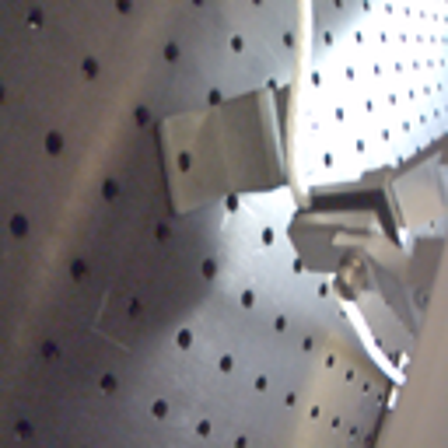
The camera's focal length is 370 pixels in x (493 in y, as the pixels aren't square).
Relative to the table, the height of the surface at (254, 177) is 2.0 cm.
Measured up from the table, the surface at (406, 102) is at 0.0 cm.
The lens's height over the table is 12.9 cm.
